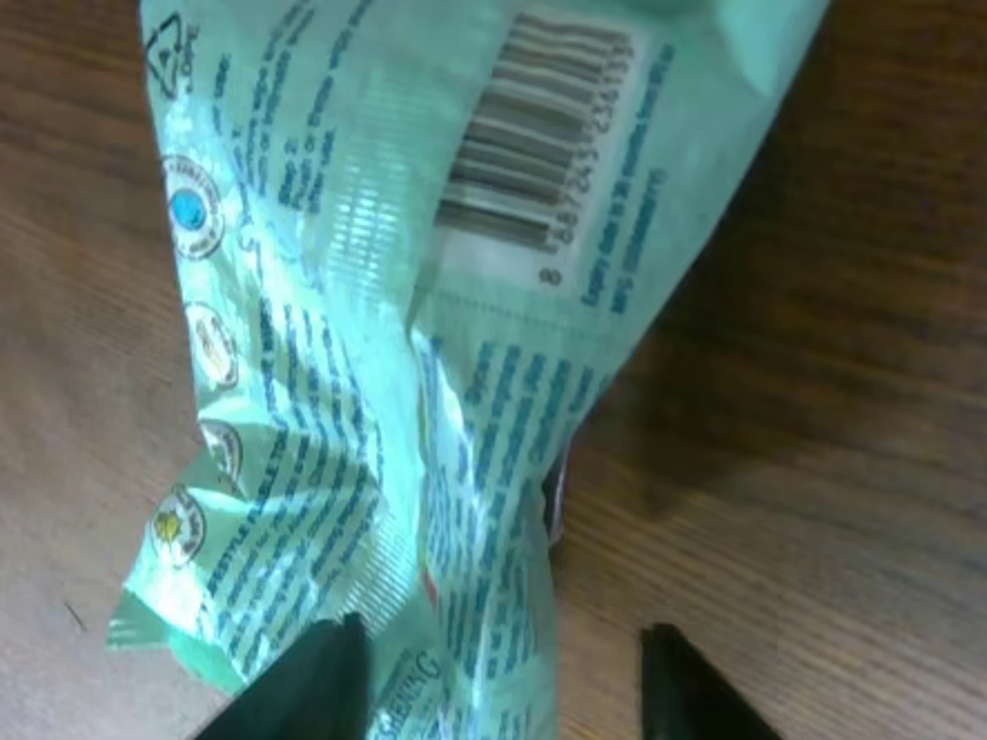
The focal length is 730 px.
What movement along the gripper's own three axes takes its tips to the pale green wipes pack near (x=455, y=166)?
[A] left by 0.3 cm, up by 6.3 cm, forward by 0.0 cm [B] left by 0.3 cm, down by 6.3 cm, forward by 0.0 cm
-> A
